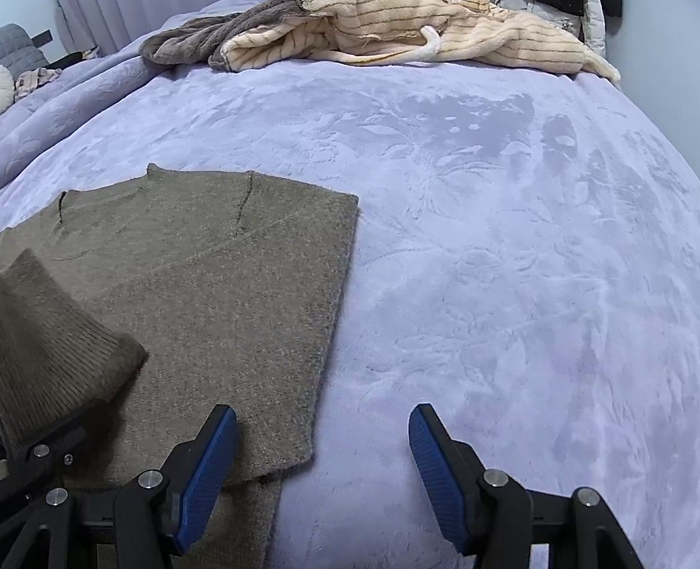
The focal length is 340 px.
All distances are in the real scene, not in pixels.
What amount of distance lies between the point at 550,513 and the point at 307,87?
364 millimetres

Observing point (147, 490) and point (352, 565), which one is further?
point (352, 565)

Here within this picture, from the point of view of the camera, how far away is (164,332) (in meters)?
0.17

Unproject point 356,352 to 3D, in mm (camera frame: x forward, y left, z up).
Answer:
(162, -3, -32)

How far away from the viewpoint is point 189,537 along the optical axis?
0.06m

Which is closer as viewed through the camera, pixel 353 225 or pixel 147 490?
pixel 147 490

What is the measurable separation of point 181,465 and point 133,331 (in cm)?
12.5

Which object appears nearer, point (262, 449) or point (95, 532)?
point (95, 532)

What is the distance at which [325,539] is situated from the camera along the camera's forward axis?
0.11 m

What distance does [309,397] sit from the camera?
0.14 meters

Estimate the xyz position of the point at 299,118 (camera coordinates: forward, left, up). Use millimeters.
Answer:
(279, 42, 149)

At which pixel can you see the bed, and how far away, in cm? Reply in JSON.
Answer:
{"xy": [191, 117], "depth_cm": 31.3}

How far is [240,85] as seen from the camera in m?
0.33

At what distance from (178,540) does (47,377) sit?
0.12m

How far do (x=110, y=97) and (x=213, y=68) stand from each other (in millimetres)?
218

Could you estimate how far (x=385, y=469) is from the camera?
0.416 feet

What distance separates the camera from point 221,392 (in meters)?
0.14

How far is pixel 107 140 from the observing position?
321 millimetres
